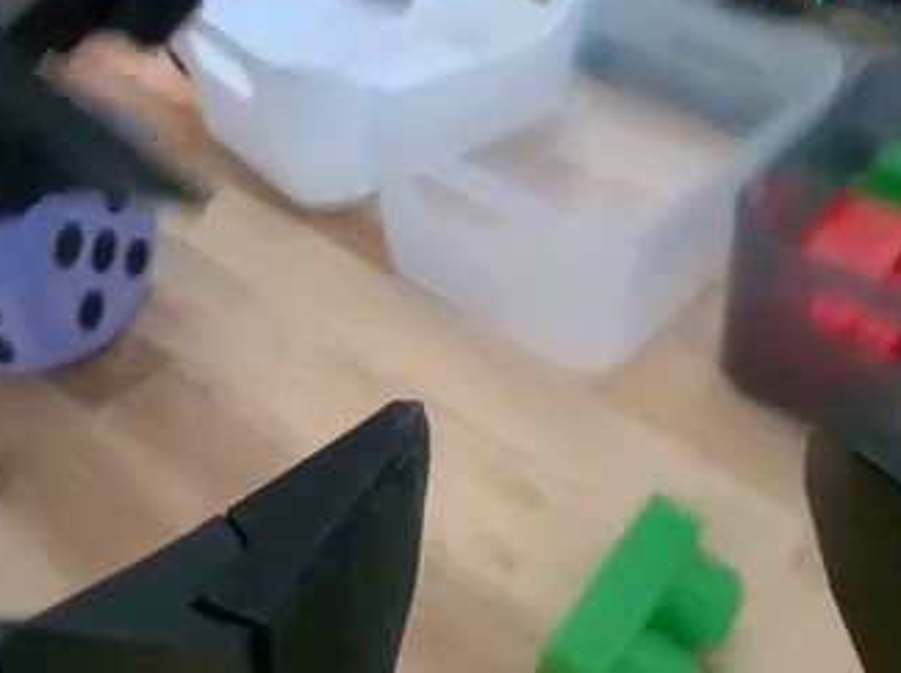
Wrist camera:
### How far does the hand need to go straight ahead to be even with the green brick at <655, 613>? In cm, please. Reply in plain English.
About 11.7 cm, forward only.

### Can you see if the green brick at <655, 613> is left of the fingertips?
No.

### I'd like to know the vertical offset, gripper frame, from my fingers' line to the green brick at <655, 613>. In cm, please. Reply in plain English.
A correction of 12.5 cm down.

